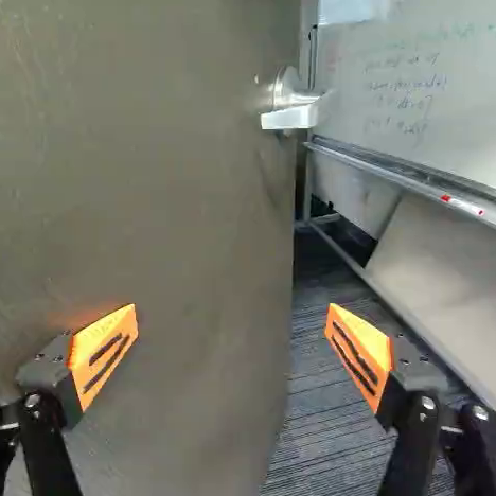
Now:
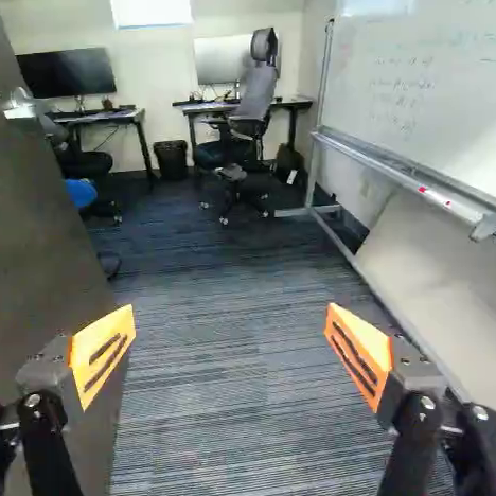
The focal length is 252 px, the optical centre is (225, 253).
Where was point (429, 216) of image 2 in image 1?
[447, 224]
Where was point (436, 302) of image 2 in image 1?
[467, 319]
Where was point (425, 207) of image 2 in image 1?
[442, 216]
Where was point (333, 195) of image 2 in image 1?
[330, 204]
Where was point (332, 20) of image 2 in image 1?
[315, 27]
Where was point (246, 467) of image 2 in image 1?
out of view
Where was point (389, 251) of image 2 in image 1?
[403, 263]
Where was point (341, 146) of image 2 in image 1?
[339, 155]
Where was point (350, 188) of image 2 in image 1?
[348, 196]
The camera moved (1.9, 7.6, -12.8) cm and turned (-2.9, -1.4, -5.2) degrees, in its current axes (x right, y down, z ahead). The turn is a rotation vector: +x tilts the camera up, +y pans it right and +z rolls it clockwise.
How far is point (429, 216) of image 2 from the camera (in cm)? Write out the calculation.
In image 1: (447, 224)
Lens distortion: small
Without the rotation = (447, 224) rotated by (2.9, 1.4, 5.2) degrees = (462, 231)
Disparity in x = 462 − 429 = 33 px
Pixels from centre = 462 − 225 = 237 px
Depth = (focal length × move right − pixels from centre × move ahead) / disparity = (252 × 1.9 − 237 × (-12.8)) / 33 = (478.8 − (-3033.6)) / 33 = 3512.4 / 33 = 106.4 cm
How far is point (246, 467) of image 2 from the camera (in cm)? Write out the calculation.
In image 1: out of view, so can't triangulate
Estimated depth ≈ 81.0 cm
